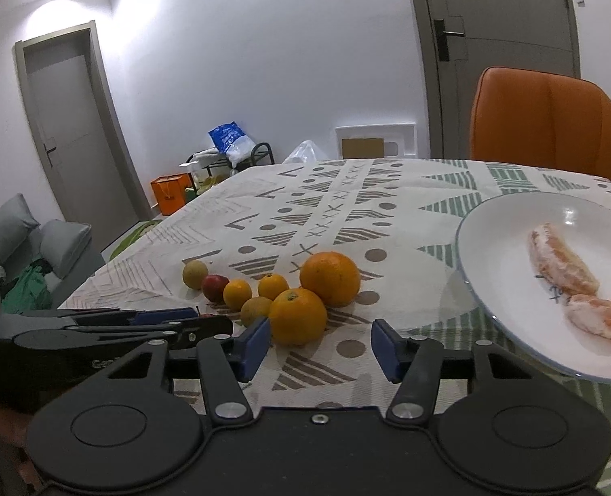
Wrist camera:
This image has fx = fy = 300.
* **est. distance the surface at x=468, y=101 to the surface at x=354, y=487:** 164cm.
* **extra camera distance the surface at x=165, y=89 compared to the surface at x=380, y=79:** 54cm.
* **lens-to-white plate near x=473, y=235 distance:** 20cm.
